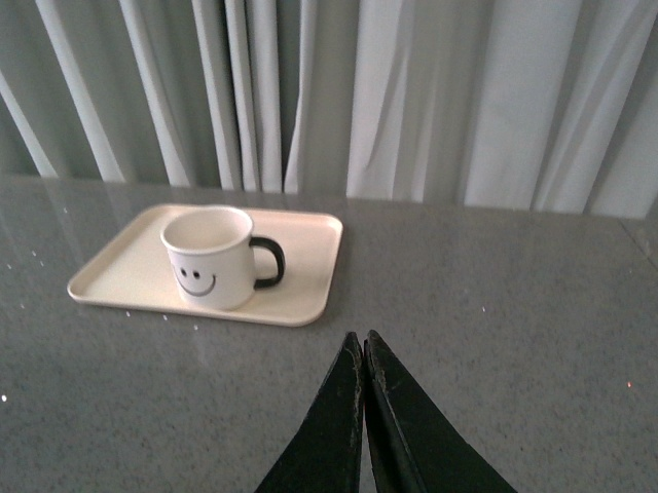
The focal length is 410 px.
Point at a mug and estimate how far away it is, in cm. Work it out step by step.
Position in the image: (216, 272)
Edge pixels: (173, 272), (272, 239)
Size in the image = √((272 − 173)² + (272 − 239)²) = 104 px
True size ≈ 10.5 cm
Distance = focal length × true size ÷ size in the image = 410 × 10.5 ÷ 104 = 41.4 cm
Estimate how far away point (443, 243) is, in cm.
56.2
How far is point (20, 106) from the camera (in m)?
0.68
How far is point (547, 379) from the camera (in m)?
0.37
